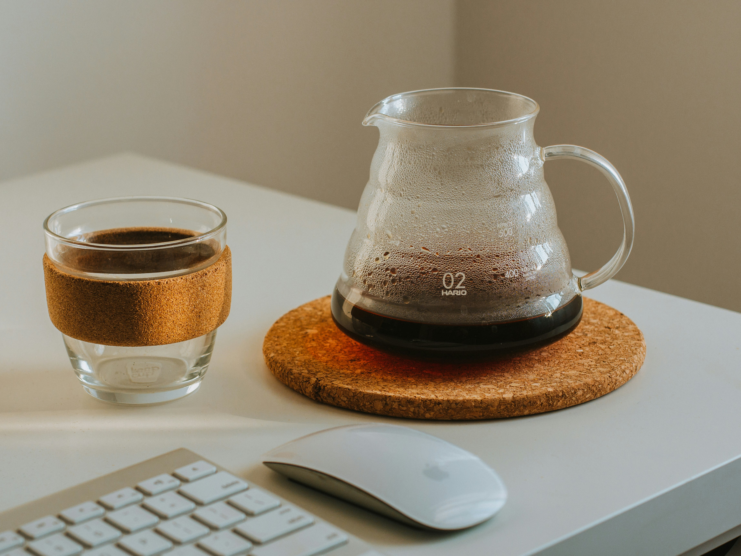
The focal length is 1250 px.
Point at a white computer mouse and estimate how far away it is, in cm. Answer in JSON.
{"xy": [396, 473], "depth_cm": 50.0}
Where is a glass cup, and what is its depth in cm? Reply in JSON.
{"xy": [137, 259], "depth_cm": 58.3}
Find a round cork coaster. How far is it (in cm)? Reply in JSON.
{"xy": [452, 384], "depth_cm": 59.6}
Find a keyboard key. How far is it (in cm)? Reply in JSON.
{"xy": [274, 524], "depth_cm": 48.6}
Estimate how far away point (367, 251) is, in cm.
61.4
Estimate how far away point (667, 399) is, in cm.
60.2
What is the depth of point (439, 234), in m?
0.592
